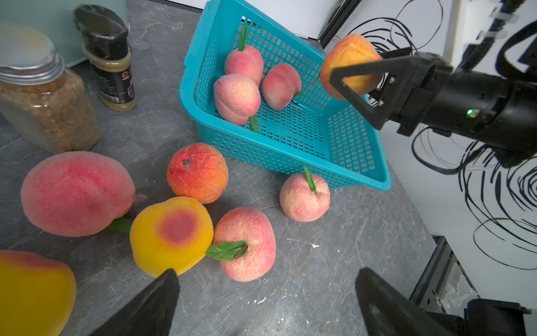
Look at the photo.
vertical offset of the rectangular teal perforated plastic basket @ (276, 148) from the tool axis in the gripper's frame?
up by 0.007 m
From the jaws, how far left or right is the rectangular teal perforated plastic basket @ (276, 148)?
right by 0.012 m
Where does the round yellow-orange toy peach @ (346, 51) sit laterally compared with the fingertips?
right by 0.089 m
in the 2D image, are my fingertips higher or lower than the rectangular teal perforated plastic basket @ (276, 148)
lower
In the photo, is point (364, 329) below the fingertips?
yes
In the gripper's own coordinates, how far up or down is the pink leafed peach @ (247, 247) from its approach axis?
down by 0.078 m
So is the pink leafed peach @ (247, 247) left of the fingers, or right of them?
left
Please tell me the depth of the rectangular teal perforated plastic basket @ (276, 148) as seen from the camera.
0.227 m
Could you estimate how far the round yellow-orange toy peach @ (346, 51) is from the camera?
0.210 m
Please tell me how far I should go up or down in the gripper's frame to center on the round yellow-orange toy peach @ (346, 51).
up by 0.104 m
